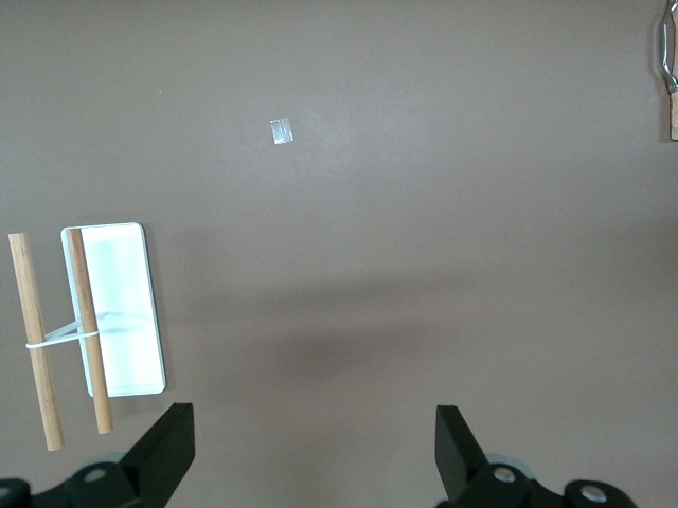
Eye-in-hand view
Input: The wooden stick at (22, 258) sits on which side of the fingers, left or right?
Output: left
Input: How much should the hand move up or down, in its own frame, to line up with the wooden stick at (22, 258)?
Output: up 4.0 centimetres
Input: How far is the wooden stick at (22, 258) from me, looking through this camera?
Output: 41.4 centimetres
